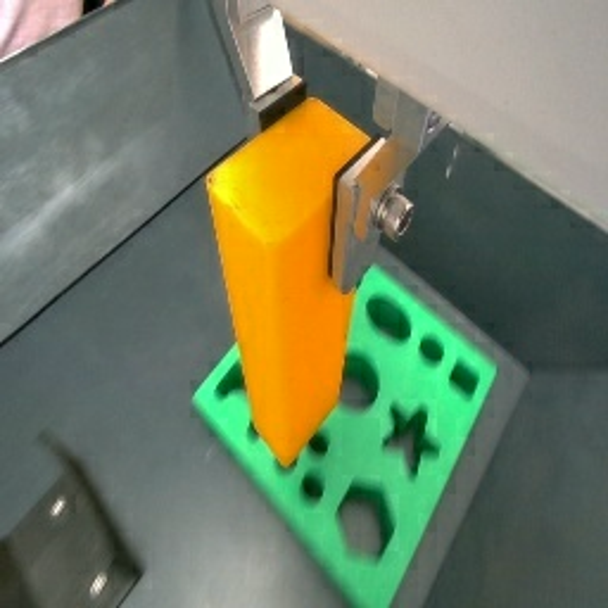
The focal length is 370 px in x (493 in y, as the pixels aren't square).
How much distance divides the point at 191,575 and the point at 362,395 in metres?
0.226

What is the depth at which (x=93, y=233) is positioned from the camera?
505 mm

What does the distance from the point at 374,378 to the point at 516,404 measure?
0.175m

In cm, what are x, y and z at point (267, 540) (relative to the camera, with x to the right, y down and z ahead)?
(-3.0, 17.8, 37.0)

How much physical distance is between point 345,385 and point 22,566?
0.350 metres

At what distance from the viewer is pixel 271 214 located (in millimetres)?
121

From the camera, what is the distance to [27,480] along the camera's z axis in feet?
1.283

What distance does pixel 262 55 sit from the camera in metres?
0.130

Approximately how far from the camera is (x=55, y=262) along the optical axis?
0.482 metres

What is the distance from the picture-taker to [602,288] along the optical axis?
0.361 meters

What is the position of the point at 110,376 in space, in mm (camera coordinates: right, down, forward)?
(-224, 65, 442)

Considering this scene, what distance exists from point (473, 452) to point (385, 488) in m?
0.128

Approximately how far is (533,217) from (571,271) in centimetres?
5.6

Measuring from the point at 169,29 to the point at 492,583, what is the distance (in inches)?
25.86

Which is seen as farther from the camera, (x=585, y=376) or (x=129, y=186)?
(x=129, y=186)

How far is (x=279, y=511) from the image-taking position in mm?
381

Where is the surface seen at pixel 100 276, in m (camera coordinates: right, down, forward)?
(-0.269, -0.028, 0.505)

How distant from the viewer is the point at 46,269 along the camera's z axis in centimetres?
47.7

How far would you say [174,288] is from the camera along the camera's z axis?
0.497 m

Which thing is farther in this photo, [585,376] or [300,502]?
[585,376]

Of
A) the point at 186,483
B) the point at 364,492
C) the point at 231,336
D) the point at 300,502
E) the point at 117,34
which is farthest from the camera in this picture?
the point at 117,34

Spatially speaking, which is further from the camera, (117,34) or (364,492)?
(117,34)

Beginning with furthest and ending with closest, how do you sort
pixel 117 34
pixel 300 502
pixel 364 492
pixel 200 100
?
1. pixel 200 100
2. pixel 117 34
3. pixel 364 492
4. pixel 300 502
